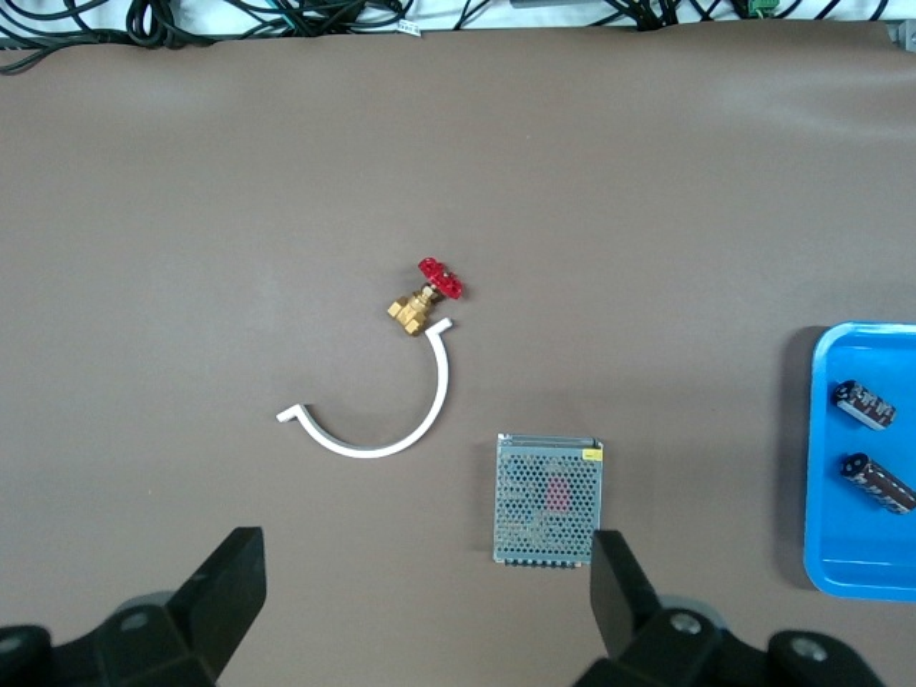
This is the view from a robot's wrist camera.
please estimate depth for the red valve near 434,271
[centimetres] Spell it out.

Fifty-four centimetres.

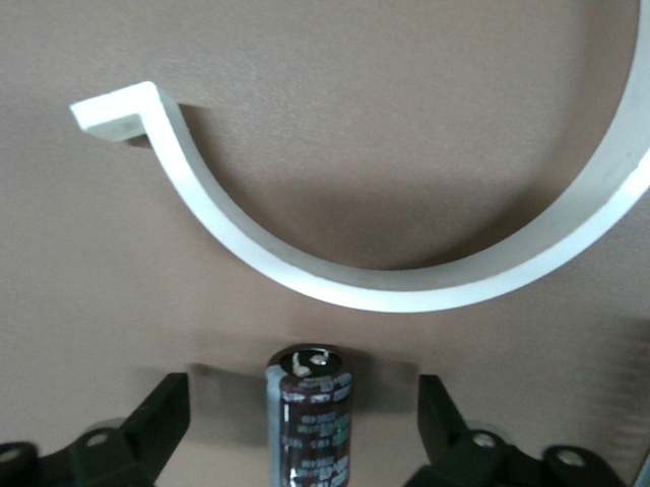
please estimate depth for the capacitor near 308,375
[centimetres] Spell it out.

Thirteen centimetres.

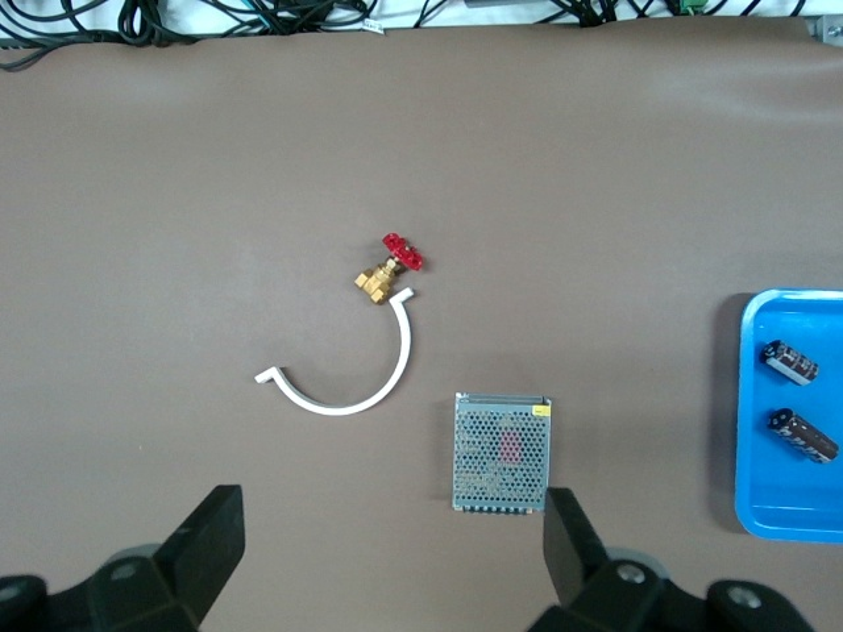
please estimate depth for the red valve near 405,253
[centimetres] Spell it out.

Fifty-four centimetres.

